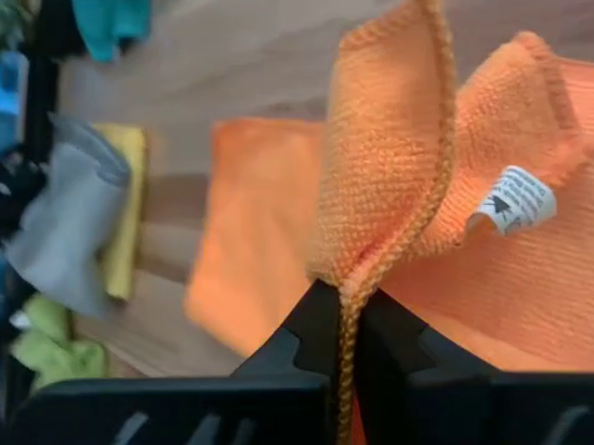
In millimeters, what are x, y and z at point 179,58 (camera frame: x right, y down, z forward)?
(-99, -139, 343)

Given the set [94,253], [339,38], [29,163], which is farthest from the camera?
[29,163]

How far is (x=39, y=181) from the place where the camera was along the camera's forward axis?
52.1cm

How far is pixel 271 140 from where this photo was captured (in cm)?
25.3

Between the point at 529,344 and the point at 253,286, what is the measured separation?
0.156 m

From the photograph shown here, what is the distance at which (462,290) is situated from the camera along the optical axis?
157 millimetres

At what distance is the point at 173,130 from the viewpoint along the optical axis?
1.127 feet

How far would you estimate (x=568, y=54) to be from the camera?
0.154 metres

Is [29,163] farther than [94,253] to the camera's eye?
Yes

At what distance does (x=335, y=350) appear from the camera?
0.068 metres

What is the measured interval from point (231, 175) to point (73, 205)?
0.200 metres

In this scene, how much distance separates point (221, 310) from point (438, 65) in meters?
0.217

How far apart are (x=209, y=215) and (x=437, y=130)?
217 mm

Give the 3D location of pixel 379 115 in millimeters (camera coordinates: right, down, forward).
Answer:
(20, -26, 98)

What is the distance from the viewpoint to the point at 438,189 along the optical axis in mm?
94

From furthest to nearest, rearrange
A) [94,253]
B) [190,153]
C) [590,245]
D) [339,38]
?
1. [94,253]
2. [190,153]
3. [339,38]
4. [590,245]

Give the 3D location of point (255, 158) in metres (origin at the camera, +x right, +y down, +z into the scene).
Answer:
(-0.026, -0.042, 0.263)

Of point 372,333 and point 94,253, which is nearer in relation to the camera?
point 372,333

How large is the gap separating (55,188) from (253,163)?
0.278 metres

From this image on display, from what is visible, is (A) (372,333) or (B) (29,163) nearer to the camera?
(A) (372,333)

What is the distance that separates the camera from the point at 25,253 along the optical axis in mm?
414

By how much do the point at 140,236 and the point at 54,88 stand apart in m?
0.319

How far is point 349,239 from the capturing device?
0.096 m
